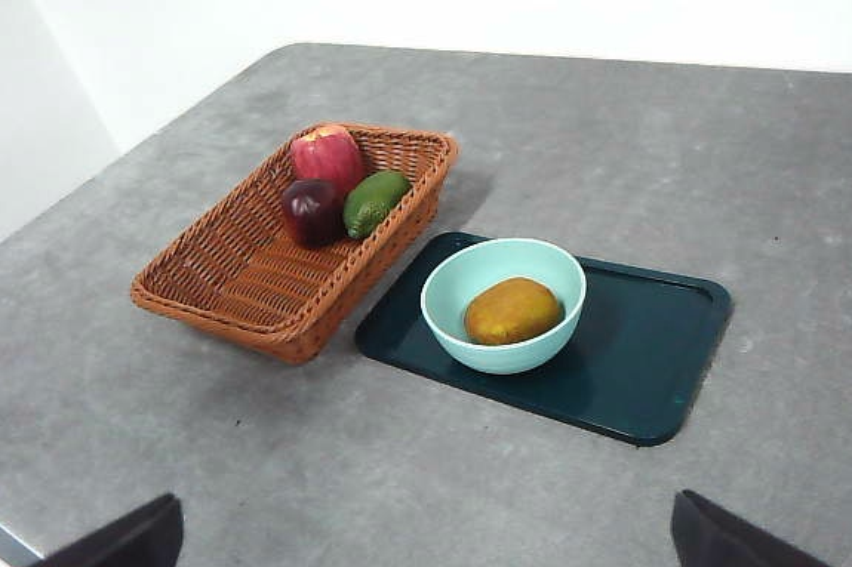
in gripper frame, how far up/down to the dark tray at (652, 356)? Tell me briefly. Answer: It's 10.6 cm down.
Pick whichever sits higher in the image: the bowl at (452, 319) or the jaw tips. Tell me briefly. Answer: The bowl at (452, 319) is higher in the image.
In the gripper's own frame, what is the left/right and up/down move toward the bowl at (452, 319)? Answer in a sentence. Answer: Move the gripper 2.0 cm to the right and 8.9 cm down.
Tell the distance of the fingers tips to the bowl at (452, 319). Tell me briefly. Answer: 39.5 cm.
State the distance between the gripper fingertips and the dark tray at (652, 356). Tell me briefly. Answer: approx 40.0 cm
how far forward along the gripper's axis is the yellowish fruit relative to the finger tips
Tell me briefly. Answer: Roughly 36.1 cm.
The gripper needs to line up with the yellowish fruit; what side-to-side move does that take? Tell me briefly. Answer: Roughly 6.2 cm to the right.
